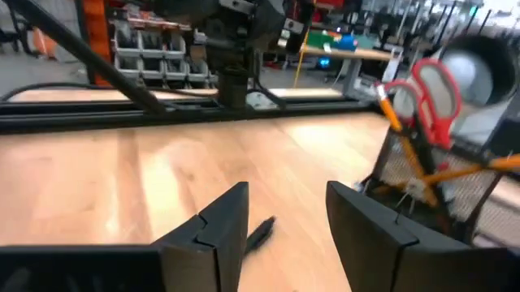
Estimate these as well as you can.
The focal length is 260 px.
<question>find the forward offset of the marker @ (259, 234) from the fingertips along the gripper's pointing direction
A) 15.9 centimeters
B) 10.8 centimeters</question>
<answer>B</answer>
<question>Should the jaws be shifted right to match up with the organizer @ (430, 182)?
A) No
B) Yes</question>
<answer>B</answer>
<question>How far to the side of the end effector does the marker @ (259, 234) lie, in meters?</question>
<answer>left by 0.013 meters</answer>
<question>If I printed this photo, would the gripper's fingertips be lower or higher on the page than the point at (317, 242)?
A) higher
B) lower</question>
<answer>A</answer>
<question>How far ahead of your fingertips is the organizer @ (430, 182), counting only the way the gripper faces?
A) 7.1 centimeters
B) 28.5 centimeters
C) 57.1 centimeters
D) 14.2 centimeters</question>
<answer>D</answer>
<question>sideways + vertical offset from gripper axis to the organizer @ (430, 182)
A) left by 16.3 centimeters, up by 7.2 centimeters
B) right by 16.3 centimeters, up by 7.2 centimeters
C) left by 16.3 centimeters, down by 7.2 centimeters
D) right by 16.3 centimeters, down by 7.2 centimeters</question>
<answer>D</answer>
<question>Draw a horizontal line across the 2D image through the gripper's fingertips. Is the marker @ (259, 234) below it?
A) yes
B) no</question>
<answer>A</answer>
